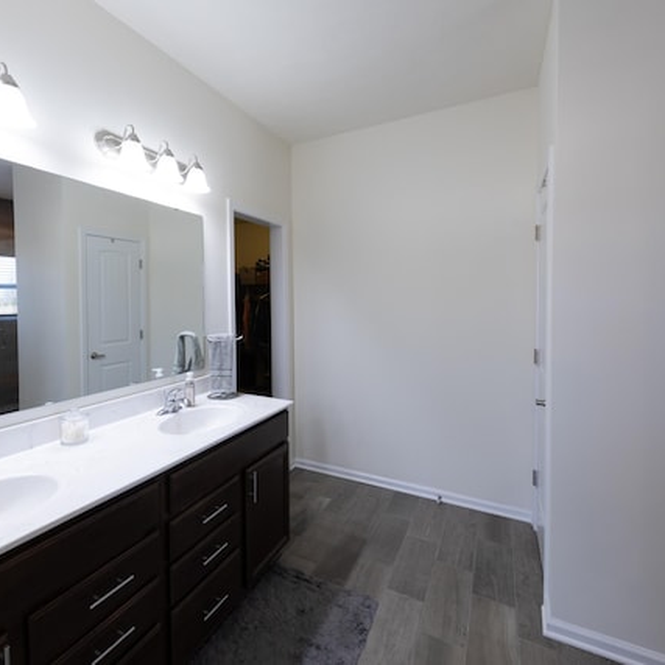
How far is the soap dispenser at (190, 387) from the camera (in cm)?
206.2
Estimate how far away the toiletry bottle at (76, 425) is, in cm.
150.8
